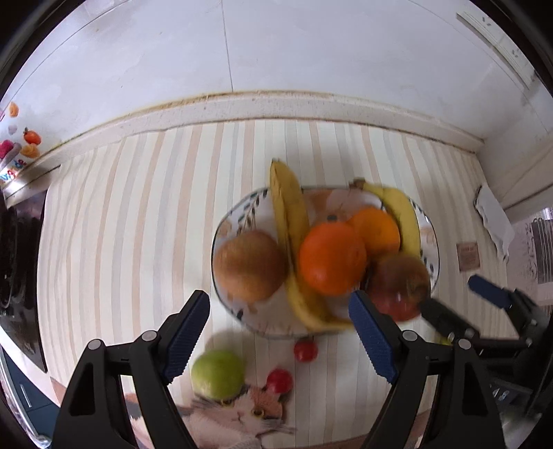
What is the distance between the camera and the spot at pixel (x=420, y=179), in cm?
28.1
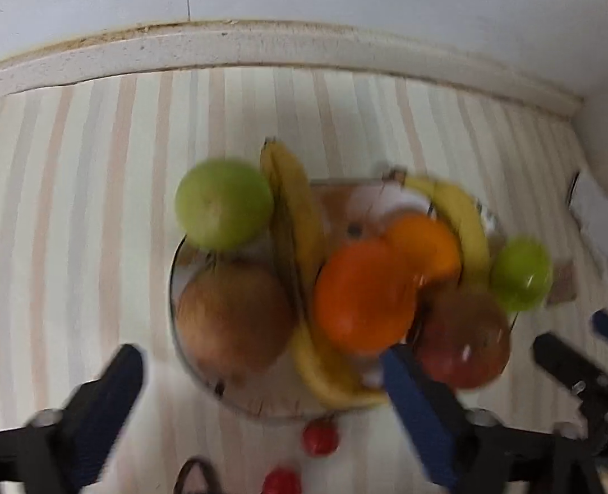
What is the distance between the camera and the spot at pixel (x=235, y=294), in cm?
16.6
